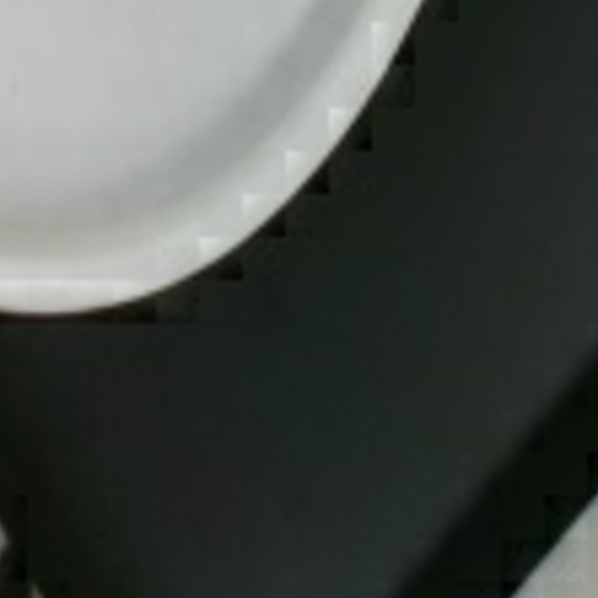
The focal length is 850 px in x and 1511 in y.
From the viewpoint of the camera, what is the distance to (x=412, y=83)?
0.627 ft

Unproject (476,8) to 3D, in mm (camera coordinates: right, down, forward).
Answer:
(40, -37, 187)

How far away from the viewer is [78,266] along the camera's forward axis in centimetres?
18.9

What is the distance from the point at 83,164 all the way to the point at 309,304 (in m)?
0.055

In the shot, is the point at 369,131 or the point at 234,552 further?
the point at 234,552

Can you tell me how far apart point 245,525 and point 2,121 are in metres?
0.078

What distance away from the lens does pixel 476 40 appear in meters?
0.188

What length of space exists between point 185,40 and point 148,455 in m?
0.059

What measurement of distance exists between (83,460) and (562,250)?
0.118m

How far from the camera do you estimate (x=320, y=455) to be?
0.210m

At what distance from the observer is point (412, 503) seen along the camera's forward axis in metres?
0.212

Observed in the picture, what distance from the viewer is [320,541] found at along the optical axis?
0.704 feet

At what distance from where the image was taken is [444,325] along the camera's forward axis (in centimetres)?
20.2

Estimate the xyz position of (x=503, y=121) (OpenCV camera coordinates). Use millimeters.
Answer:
(47, -23, 192)

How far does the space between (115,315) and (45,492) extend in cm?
3.2

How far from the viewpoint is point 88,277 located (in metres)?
0.188

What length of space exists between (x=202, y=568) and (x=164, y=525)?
0.037 feet

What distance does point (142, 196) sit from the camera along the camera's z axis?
194mm

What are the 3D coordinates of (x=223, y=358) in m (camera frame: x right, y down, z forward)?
(-0.018, 0.008, 0.205)

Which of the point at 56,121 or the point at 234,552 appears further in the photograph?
the point at 234,552
